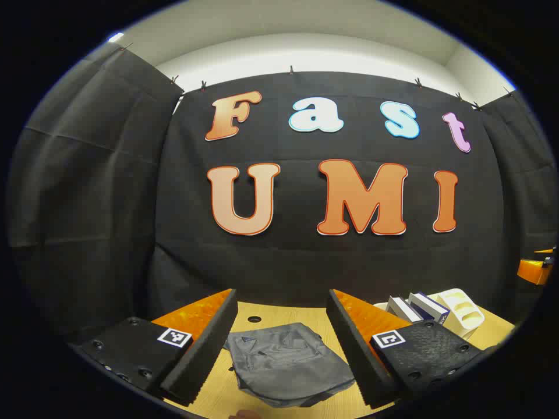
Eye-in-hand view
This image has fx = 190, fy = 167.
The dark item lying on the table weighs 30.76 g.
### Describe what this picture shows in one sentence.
A fisheye view past two black and orange gripper fingers shows a dark cloth on a light wooden-looking table, with colorful letters reading "Fast UMI" on a black curtain behind it.

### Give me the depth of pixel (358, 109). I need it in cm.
Around 62.3 cm.

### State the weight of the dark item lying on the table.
The dark item on the table weighs 30.76 g.

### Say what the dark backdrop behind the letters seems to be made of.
It seems to be made of black fabric.

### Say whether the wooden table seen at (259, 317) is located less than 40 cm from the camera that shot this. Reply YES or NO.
NO.

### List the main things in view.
Gripper fingers, dark cloth, table, black curtain, colorful letters, pale items

